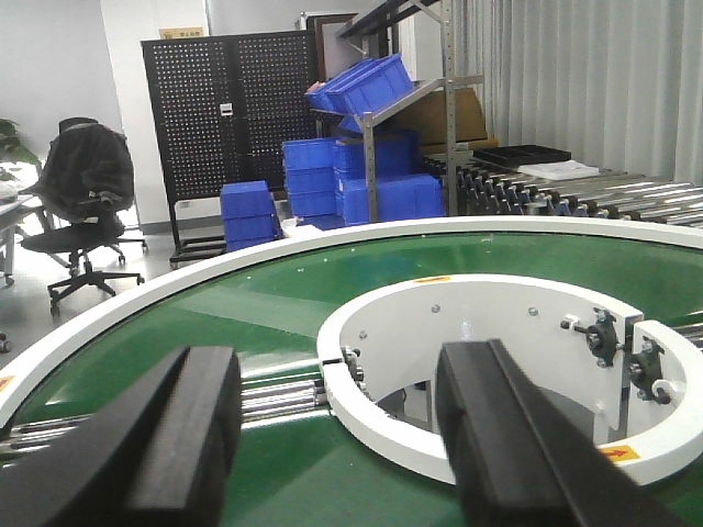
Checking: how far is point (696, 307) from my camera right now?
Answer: ~104.2 cm
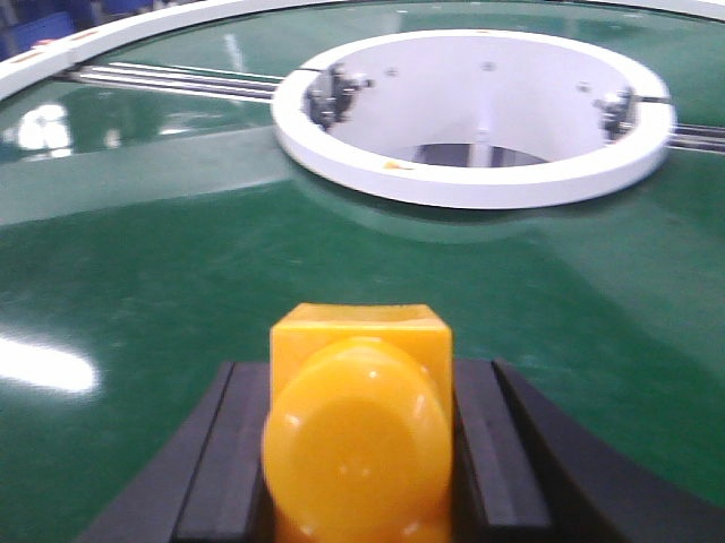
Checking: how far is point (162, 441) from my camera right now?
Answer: ~39.7 cm
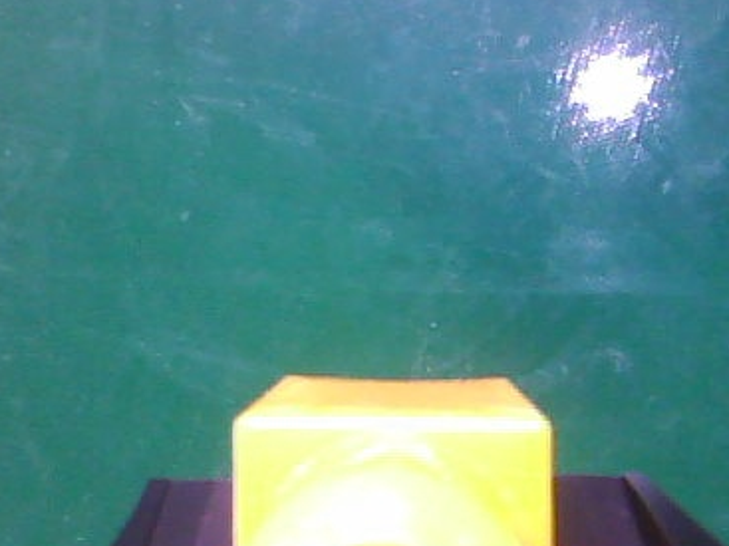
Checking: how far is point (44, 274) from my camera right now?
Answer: ~21.9 cm
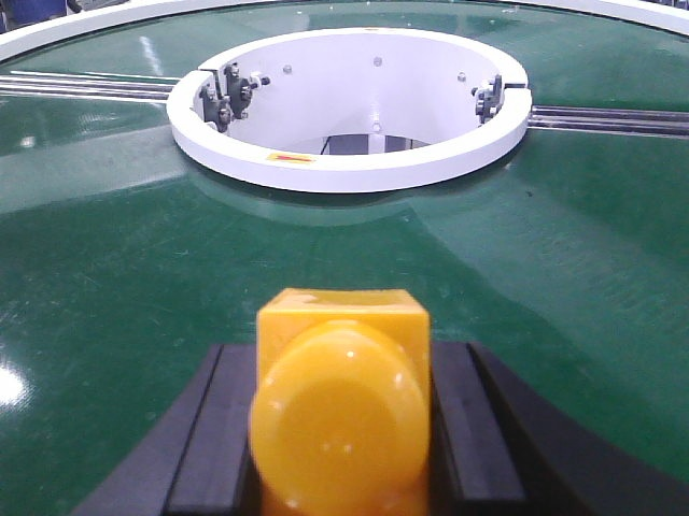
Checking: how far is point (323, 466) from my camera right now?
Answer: ~8.7 cm
